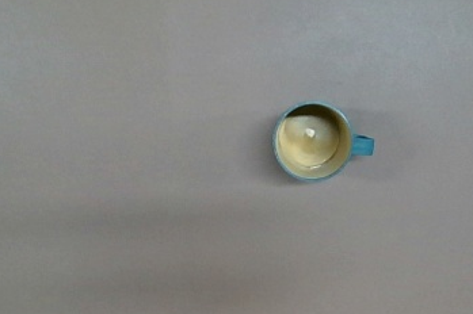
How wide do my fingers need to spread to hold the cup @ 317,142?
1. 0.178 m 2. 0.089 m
2
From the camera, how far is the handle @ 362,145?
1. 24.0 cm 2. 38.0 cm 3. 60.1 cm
3
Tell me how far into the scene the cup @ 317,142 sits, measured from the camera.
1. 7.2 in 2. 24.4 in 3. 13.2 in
2
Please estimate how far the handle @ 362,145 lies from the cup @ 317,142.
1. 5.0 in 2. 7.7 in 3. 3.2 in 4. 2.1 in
4
